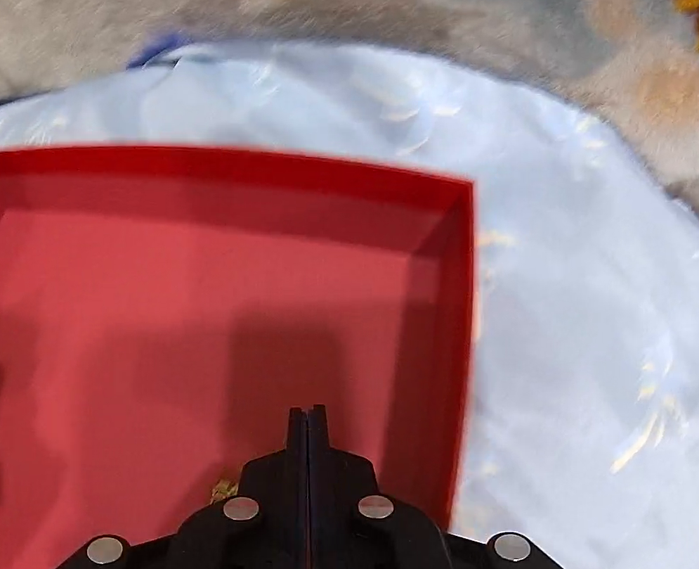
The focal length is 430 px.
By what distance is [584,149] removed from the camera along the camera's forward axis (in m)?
0.166

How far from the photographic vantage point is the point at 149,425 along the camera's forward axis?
0.140m

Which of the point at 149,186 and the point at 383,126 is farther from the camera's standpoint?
the point at 383,126

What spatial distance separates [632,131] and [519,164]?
69 millimetres

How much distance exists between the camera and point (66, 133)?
0.215m

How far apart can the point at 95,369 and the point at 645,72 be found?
263mm

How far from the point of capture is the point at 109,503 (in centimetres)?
12.4

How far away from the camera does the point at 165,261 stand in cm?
17.2

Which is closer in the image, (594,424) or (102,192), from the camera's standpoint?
(594,424)

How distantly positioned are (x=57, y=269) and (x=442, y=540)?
192 millimetres

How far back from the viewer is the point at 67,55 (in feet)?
0.751

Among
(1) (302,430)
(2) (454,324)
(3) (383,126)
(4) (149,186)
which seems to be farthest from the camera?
(3) (383,126)

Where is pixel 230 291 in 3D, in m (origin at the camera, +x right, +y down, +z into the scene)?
(-0.047, 0.003, 0.166)

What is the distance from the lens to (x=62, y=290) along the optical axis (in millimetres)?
165

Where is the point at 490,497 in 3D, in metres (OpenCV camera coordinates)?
(0.052, 0.075, 0.136)

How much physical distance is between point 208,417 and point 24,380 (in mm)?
88

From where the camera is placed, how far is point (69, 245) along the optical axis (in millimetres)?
176

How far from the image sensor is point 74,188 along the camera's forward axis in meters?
0.167

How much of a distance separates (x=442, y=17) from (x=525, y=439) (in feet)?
0.585

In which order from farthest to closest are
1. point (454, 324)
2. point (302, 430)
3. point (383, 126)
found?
point (383, 126), point (454, 324), point (302, 430)

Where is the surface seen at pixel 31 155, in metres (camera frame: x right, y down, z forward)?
(-0.139, -0.061, 0.150)

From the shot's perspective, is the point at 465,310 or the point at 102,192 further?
the point at 102,192

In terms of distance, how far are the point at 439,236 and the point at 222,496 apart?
0.119 m
